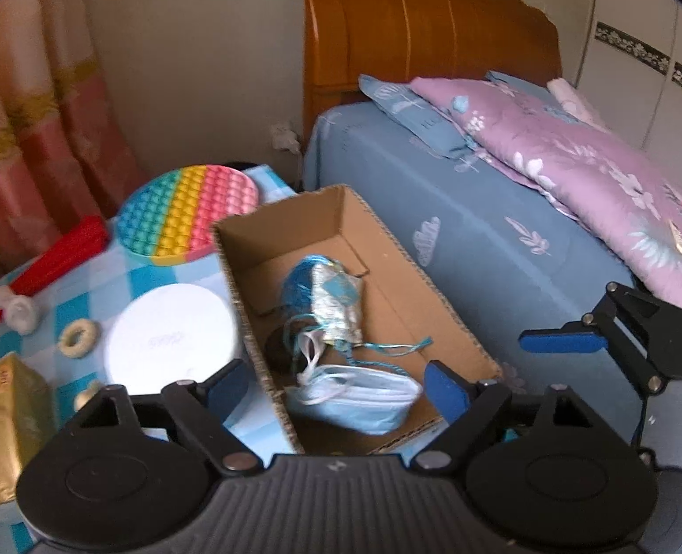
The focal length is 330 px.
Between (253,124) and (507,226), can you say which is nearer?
(507,226)

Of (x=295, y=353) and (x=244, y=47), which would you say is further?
(x=244, y=47)

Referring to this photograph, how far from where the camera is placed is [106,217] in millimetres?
600

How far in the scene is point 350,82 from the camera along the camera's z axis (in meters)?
0.94

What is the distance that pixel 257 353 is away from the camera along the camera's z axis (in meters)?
0.20

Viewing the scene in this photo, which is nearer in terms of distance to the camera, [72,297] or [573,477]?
[573,477]

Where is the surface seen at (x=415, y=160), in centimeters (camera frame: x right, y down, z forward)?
(18.0, -28.4, 75.5)

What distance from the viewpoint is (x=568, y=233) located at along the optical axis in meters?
0.61

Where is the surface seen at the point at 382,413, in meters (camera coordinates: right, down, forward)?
(0.026, 0.083, 0.189)

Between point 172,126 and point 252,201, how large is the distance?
0.78m

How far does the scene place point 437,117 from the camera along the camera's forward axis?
2.685ft

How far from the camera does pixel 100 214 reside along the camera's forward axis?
0.55m

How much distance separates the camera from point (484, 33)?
3.438 ft

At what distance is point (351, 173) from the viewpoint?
91.3cm

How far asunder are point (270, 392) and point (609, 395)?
57.5 centimetres

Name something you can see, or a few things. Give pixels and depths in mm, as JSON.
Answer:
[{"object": "cardboard box", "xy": [429, 300], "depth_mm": 238}, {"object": "blue bed", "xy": [495, 238], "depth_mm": 581}, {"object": "silver-and-blue drawstring pouch", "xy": [335, 306], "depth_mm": 270}, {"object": "pink quilt", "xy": [583, 168], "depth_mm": 591}]

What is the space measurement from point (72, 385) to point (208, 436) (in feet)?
0.92

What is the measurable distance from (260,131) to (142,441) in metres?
1.21
